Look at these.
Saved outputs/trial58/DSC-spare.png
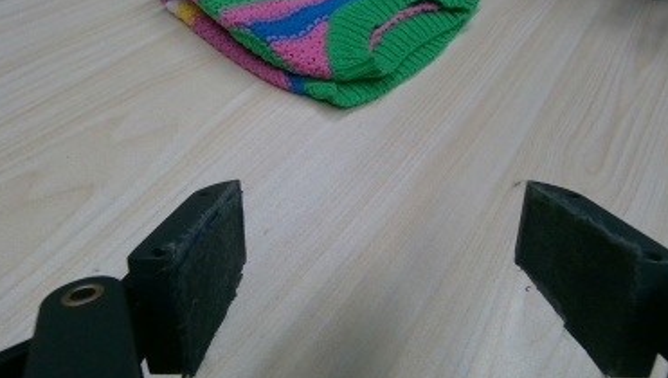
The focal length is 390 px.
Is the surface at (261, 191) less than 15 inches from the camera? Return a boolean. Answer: True
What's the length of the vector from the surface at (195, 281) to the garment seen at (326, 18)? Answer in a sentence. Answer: The vector from the surface at (195, 281) to the garment seen at (326, 18) has a length of 6.7 inches.
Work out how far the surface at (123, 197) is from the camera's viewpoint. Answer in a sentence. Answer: The distance from the camera to the surface at (123, 197) comes out to 6.2 inches.
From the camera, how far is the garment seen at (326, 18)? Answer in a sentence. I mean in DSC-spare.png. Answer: By my estimate, the garment seen at (326, 18) is 8.0 inches from the camera.
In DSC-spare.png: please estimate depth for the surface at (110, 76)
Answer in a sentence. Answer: The camera is separated from the surface at (110, 76) by 7.5 inches.
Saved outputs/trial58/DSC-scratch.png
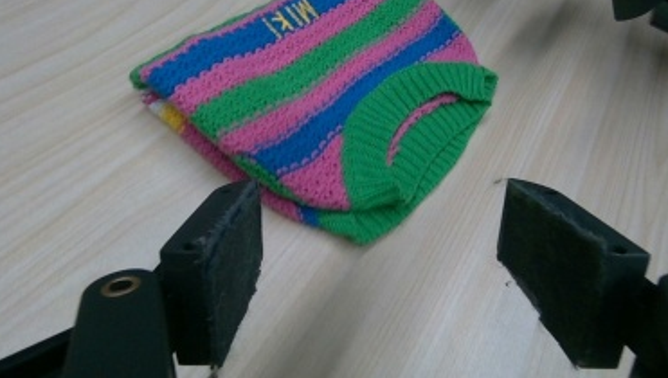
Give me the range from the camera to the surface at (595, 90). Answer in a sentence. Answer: From the viewpoint of this photo, the surface at (595, 90) is 9.9 inches away.
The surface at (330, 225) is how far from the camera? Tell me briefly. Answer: The depth of the surface at (330, 225) is 6.5 inches.
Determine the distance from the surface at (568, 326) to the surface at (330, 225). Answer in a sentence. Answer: The segment joining the surface at (568, 326) and the surface at (330, 225) has a length of 4.0 inches.
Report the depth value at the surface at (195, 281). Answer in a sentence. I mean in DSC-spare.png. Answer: The distance from the camera to the surface at (195, 281) is 2.8 inches.
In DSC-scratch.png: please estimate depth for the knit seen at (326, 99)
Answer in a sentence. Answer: The estimated depth of the knit seen at (326, 99) from the camera is 7.5 inches.
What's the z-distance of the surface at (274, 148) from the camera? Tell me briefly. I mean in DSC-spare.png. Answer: The camera depth at the surface at (274, 148) is 6.9 inches.
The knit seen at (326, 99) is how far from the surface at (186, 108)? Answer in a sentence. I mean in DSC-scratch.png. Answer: The 3D distance between the surface at (186, 108) and the knit seen at (326, 99) comes to 2.5 inches.
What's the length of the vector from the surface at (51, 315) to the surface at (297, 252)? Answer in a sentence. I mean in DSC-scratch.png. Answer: A straight line from the surface at (51, 315) to the surface at (297, 252) would be 3.5 inches long.
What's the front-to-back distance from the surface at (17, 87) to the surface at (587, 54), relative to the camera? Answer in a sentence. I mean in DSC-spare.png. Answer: The surface at (587, 54) is farther from the camera than the surface at (17, 87) by 2.2 inches.
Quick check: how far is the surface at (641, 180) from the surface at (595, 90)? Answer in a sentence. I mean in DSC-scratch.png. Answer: distance from the surface at (641, 180) to the surface at (595, 90) is roughly 2.8 inches
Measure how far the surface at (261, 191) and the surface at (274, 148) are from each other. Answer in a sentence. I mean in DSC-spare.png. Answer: The segment joining the surface at (261, 191) and the surface at (274, 148) has a length of 0.9 inches.
